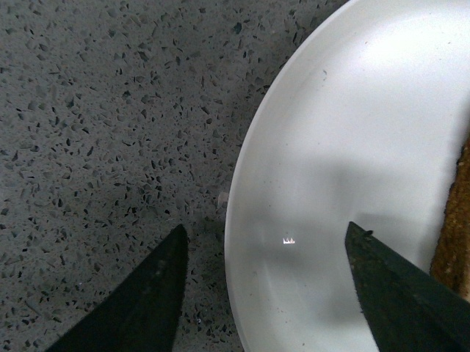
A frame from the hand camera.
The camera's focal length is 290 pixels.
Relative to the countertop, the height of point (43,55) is 0.0 cm.
